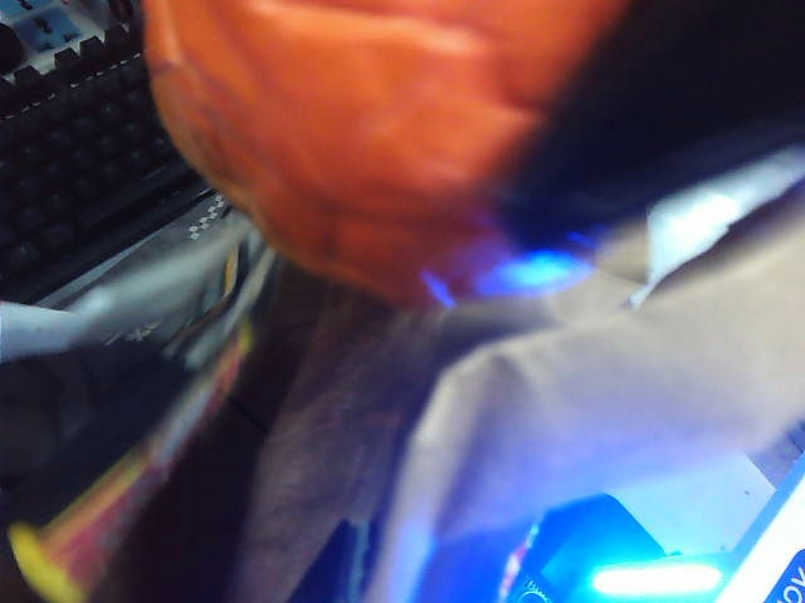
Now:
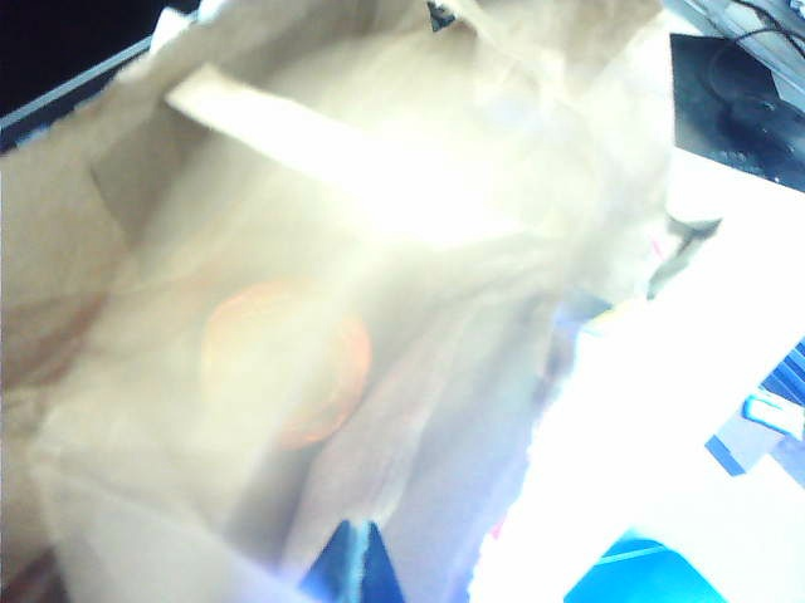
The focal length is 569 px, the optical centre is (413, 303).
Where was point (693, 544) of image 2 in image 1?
[628, 490]
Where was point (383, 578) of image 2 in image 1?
on the gripper
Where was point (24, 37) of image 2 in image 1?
out of view
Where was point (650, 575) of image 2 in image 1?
[587, 519]
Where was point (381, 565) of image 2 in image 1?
on the gripper
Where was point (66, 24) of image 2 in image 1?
out of view
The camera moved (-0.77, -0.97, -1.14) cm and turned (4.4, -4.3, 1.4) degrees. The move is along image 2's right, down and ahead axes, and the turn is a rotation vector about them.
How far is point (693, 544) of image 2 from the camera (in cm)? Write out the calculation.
Match in image 1: (628, 490)
Lens distortion: small
With the camera's turn undone = (628, 490) rotated by (-4.4, 4.3, -1.4) degrees = (691, 541)
Parallax in y = 541 − 544 = -3 px, too small to triangulate
Depth by eye ≈ 112.9 cm
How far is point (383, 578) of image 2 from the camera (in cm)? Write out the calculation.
Match in image 1: it moves with the camera, so can't triangulate
Depth by eye ≈ 8.0 cm
